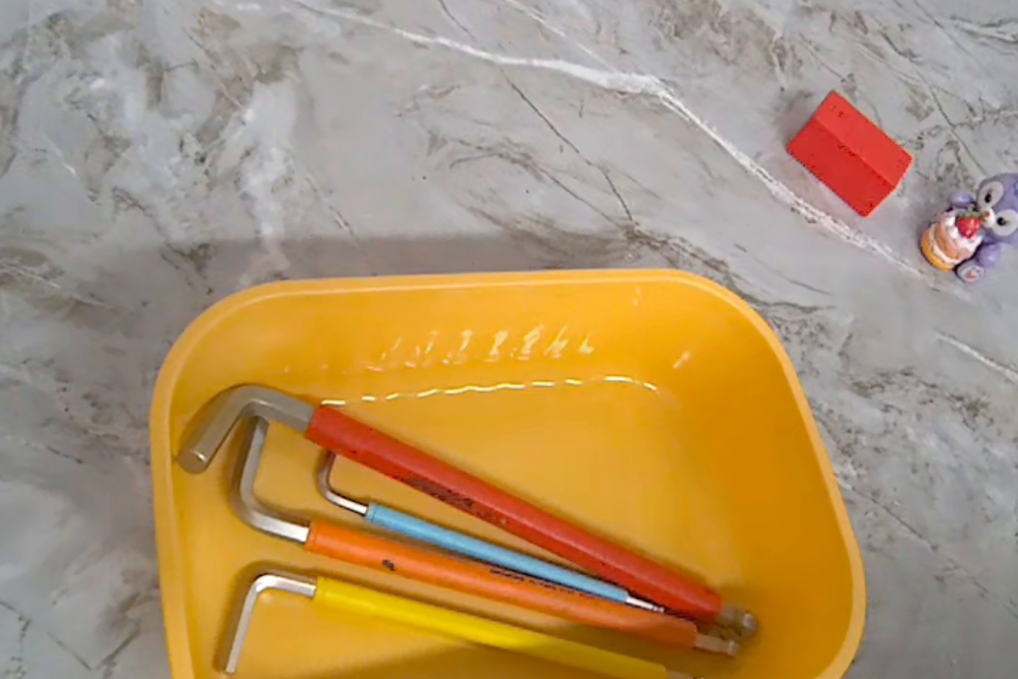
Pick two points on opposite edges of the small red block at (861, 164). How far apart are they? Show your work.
True size ~ 5.6 cm
Edges: (810, 121), (893, 191)
Apparent size = sqrt((893 - 810)**2 + (191 - 121)**2) = 109 px
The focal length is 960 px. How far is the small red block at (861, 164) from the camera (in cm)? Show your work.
Distance from the camera = focal length * true size / apparent size = 960 * 5.6 / 109 = 49.3 cm
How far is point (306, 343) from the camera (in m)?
0.347
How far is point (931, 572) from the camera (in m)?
0.448
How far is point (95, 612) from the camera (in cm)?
32.4
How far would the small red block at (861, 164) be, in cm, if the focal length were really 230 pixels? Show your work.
Distance from the camera = focal length * true size / apparent size = 230 * 5.6 / 109 = 11.8 cm
